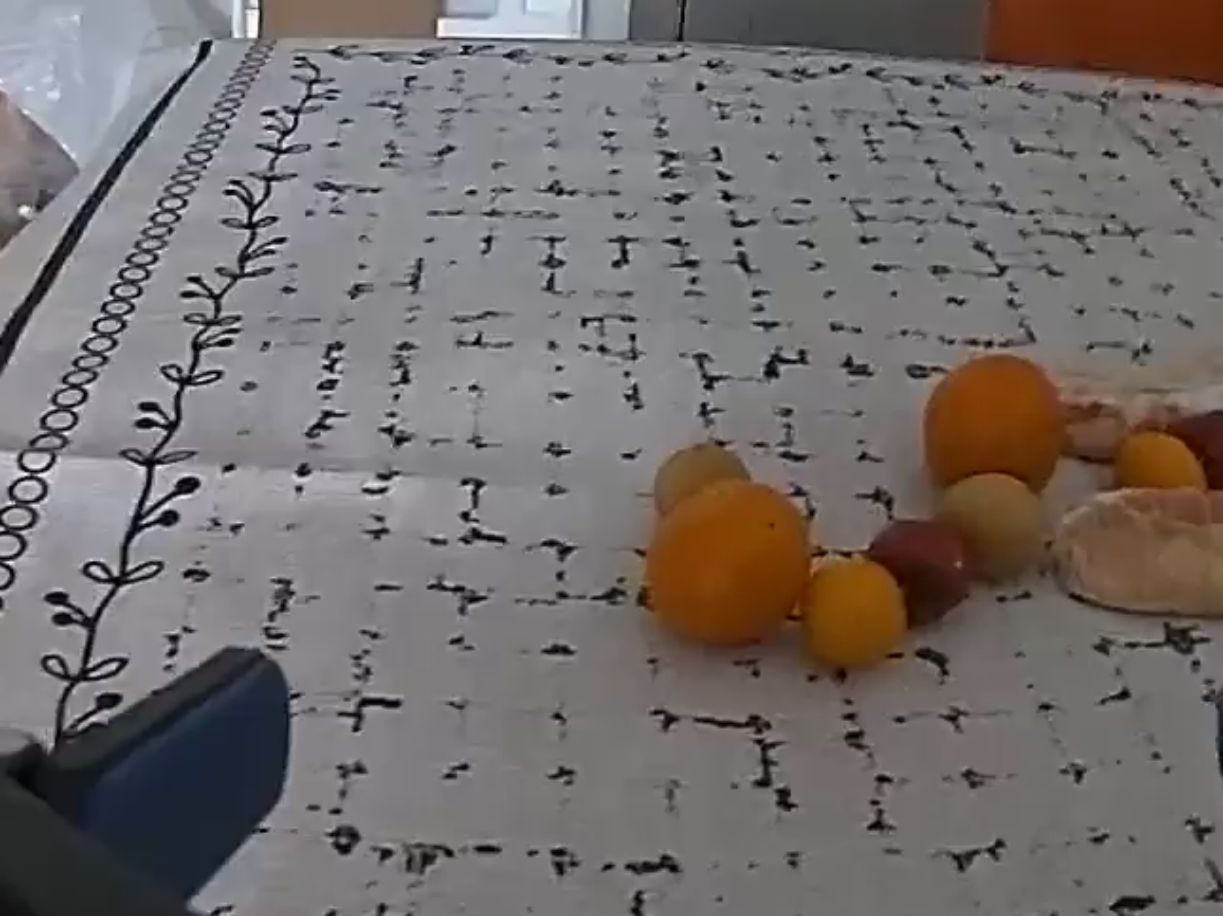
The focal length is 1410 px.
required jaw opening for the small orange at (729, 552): 4 centimetres
